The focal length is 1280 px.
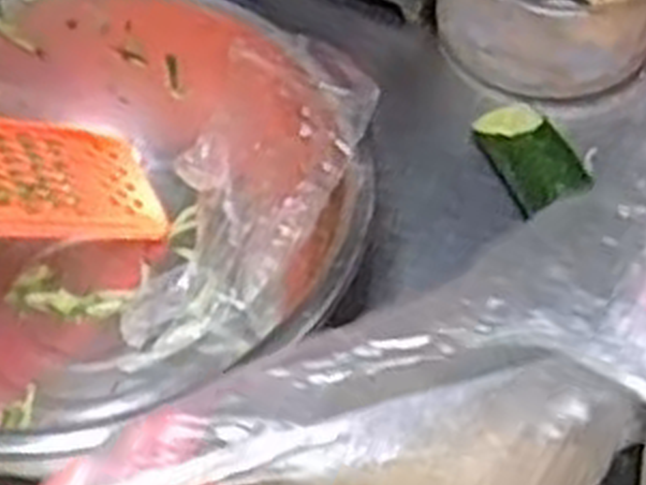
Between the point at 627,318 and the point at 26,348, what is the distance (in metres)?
0.405

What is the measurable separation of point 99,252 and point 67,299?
36 millimetres

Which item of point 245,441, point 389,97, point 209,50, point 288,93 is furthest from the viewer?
point 389,97

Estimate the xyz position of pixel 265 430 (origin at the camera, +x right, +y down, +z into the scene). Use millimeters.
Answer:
(-22, 70, 481)

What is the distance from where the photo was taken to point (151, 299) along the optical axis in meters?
0.777

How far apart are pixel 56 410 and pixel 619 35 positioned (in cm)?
43.1

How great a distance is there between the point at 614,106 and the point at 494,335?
1.385 ft

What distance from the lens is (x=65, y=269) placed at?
796 mm

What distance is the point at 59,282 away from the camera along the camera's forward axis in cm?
79.2

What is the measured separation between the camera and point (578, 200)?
529 millimetres

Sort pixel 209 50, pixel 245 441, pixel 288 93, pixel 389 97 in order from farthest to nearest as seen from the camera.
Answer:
pixel 389 97 → pixel 209 50 → pixel 288 93 → pixel 245 441

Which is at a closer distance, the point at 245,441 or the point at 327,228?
the point at 245,441

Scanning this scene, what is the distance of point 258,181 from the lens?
0.749 m

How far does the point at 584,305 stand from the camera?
1.615 ft

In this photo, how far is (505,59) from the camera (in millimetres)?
868

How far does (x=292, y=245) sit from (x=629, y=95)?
0.973 ft

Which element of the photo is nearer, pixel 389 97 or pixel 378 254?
pixel 378 254

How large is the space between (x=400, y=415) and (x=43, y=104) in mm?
441

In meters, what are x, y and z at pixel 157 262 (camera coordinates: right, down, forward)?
(-0.104, 0.013, 0.811)

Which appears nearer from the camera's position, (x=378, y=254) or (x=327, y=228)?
(x=327, y=228)

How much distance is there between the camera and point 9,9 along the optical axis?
797 mm

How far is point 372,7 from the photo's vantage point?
0.958m

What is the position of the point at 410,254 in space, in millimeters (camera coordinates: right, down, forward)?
(56, 7, 807)
